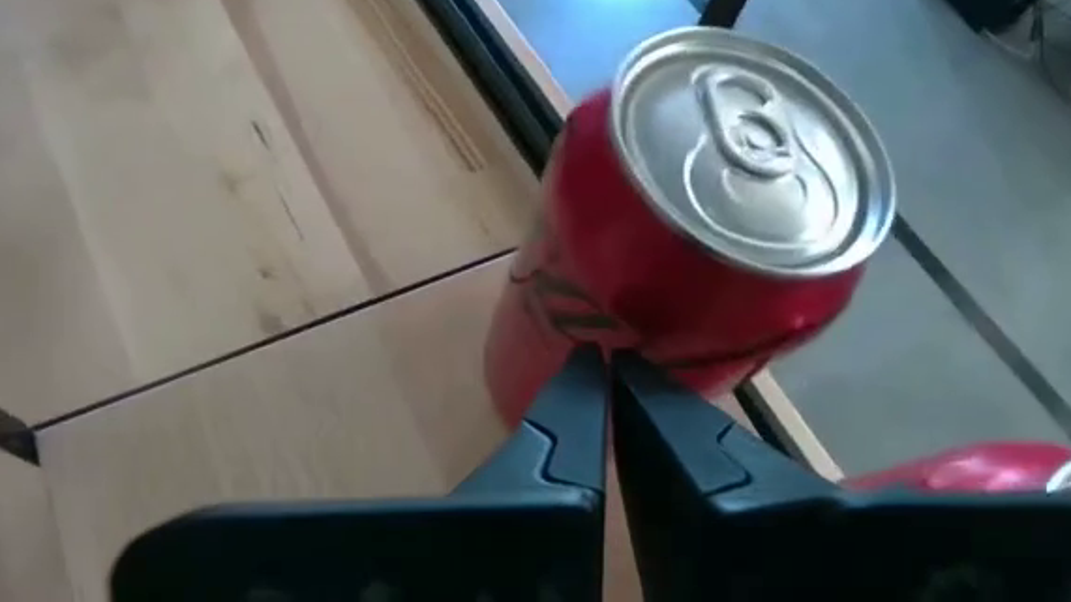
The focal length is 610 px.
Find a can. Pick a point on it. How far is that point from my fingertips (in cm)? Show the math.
Where the fingertips would meet: at (622, 369), depth: about 10.9 cm
Can: at (704, 235), depth: about 9.3 cm
Ahead = object depth - fingertip depth = 9.3 - 10.9 = -1.6 cm
Right of the fingertips: about 1.1 cm
Down from the fingertips: about -2.3 cm
Straight-line distance = sqrt(ahead^2 + right^2 + down^2) = sqrt((-1.6)^2 + 1.1^2 + (-2.3)^2) = 3.0 cm
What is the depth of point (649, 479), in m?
0.075
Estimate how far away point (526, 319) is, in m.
0.141
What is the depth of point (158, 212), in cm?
24.7
